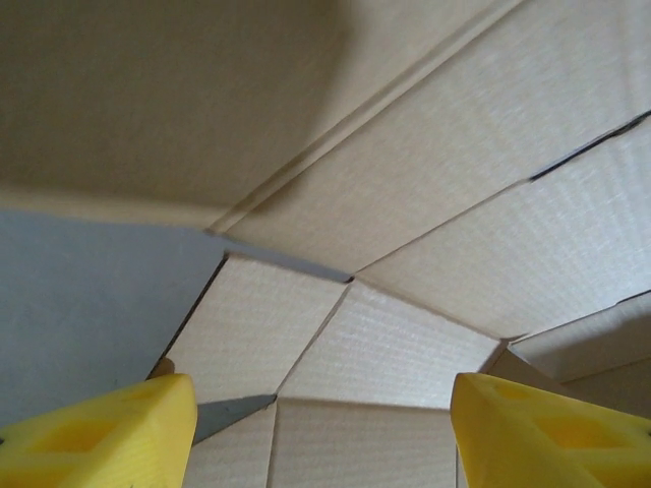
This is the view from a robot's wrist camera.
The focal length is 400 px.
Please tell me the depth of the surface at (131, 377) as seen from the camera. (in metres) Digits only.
0.136
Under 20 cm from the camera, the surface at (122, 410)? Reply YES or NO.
YES
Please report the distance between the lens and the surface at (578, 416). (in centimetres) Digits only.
7.0
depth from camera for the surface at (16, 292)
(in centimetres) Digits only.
12.1
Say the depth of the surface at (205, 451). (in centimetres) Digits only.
14.4
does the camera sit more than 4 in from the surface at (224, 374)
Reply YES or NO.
YES
